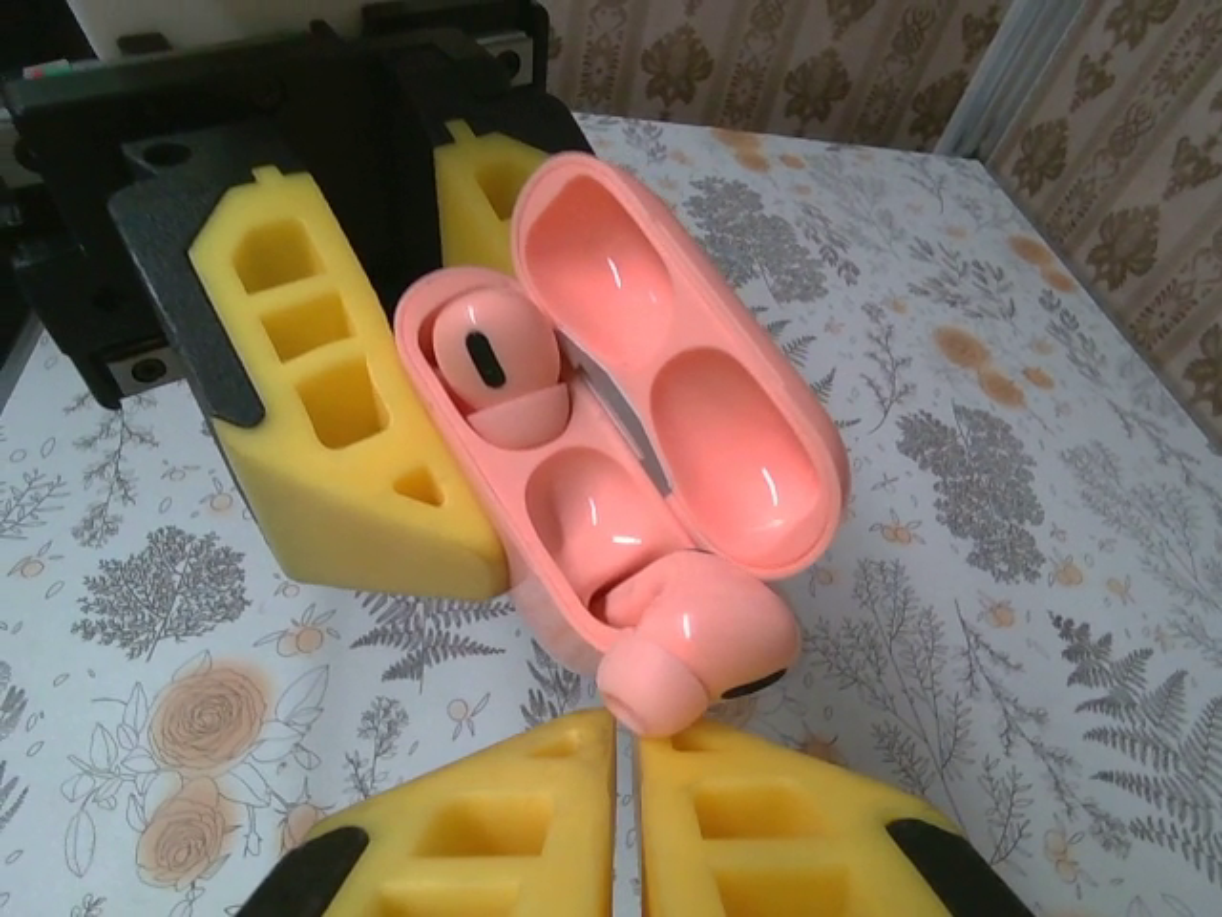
(1) Lit by the same flash from equal distance, which of the salmon-pink charging case at [638, 577] or the earbud at [493, 342] would block less of the light?
[1] the earbud
[2] the salmon-pink charging case
Solution: 1
(2) A case fits the earbud at [493, 342] snugly. Would there be room to spare if the salmon-pink charging case at [638, 577] were put in it instead?
[1] yes
[2] no
Solution: 2
